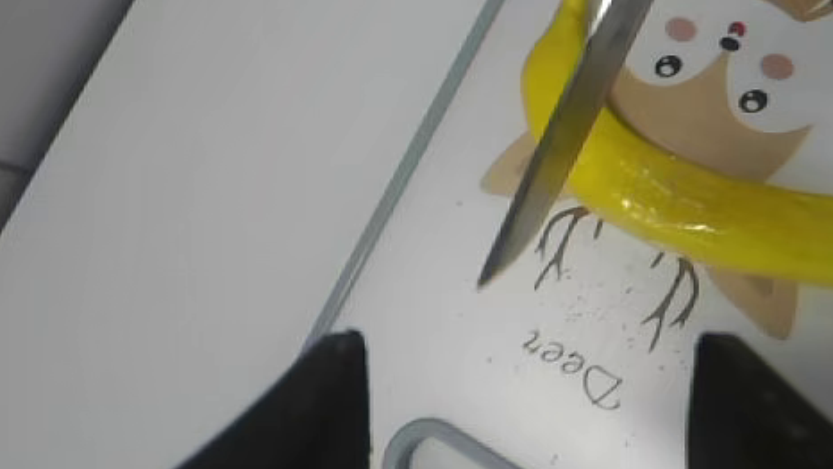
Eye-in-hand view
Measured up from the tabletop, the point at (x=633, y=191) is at 3.9 cm.
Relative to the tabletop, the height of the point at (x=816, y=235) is 3.9 cm.
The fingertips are 24.8 cm off the tabletop.
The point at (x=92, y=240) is 0.0 cm above the tabletop.
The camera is 36.8 cm above the tabletop.
